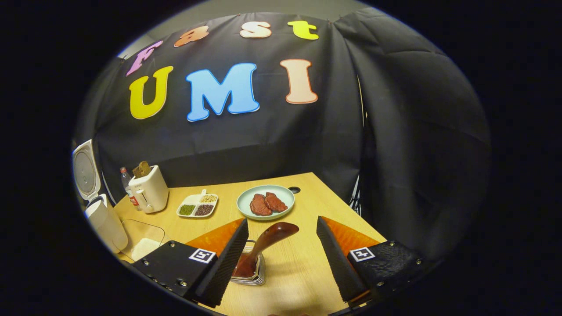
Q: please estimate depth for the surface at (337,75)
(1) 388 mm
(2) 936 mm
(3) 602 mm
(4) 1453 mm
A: (3) 602 mm
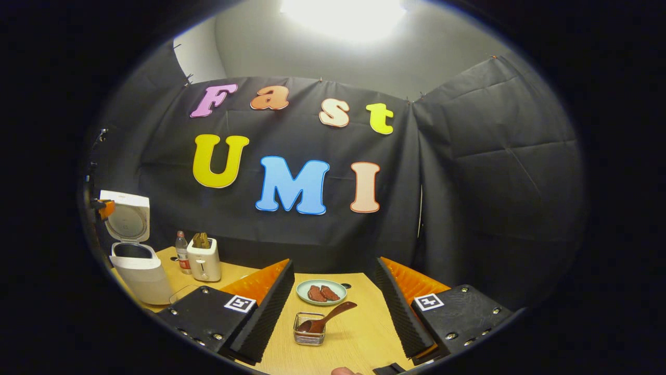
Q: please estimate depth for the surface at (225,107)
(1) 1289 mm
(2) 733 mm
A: (2) 733 mm
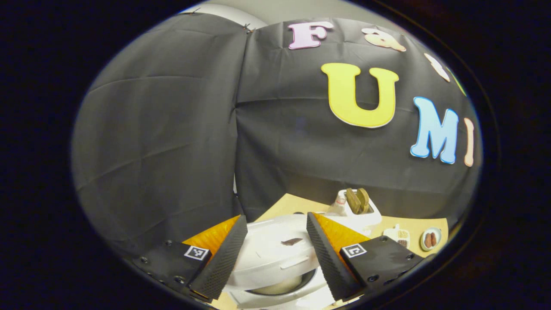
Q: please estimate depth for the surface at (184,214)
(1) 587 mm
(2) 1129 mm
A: (1) 587 mm
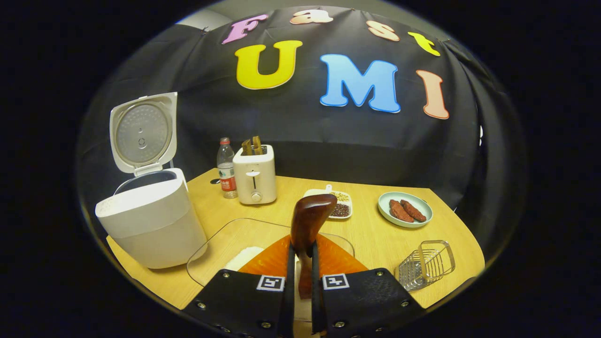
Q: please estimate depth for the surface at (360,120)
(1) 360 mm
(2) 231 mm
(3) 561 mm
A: (3) 561 mm
